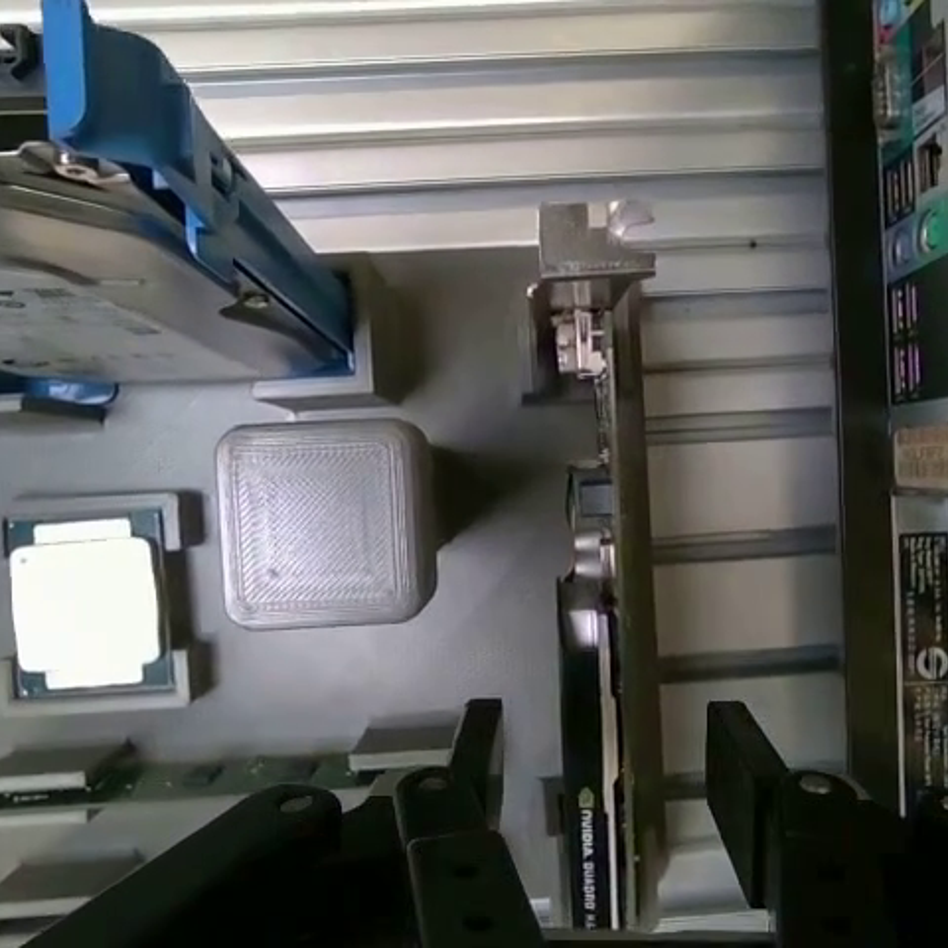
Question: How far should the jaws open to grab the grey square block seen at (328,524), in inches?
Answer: 1.2 in

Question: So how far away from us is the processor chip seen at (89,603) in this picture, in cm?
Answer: 22.5 cm

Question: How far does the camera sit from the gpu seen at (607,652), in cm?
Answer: 17.3 cm

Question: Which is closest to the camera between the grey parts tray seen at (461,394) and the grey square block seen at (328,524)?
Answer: the grey square block

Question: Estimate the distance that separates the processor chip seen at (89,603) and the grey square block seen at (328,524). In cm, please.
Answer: 16.2 cm

